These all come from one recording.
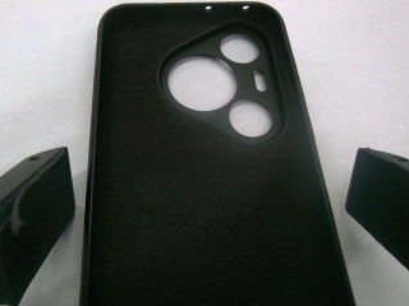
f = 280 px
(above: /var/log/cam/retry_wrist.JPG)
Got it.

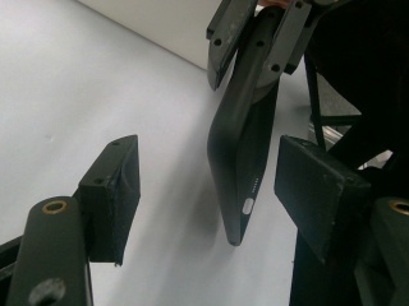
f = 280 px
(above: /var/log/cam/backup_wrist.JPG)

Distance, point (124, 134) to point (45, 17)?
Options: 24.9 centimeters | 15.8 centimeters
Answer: 15.8 centimeters
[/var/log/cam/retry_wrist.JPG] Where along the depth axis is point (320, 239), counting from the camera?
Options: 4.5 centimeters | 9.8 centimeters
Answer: 9.8 centimeters
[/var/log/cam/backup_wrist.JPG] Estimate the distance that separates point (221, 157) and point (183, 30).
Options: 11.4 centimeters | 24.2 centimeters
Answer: 24.2 centimeters
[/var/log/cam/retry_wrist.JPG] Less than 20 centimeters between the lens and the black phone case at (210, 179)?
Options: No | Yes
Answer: Yes
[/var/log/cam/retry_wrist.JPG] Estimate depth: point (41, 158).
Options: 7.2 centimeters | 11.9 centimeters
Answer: 7.2 centimeters
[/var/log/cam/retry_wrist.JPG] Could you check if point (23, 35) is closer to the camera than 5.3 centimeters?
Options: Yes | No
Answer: No
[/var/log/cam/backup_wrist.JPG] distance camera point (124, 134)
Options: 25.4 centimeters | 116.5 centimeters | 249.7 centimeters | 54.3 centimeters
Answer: 25.4 centimeters
